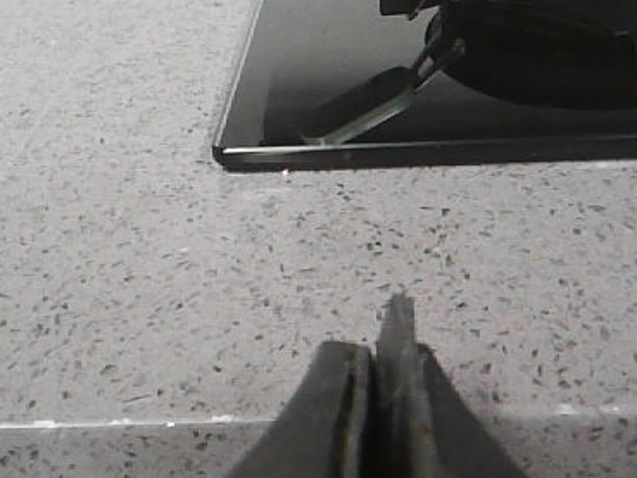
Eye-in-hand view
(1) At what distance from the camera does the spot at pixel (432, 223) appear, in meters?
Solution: 0.209 m
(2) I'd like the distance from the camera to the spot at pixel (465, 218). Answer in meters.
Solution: 0.209 m
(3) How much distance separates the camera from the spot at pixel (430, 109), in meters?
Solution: 0.247 m
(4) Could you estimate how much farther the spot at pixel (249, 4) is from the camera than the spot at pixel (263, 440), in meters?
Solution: 0.236 m
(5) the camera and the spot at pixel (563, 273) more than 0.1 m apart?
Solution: yes
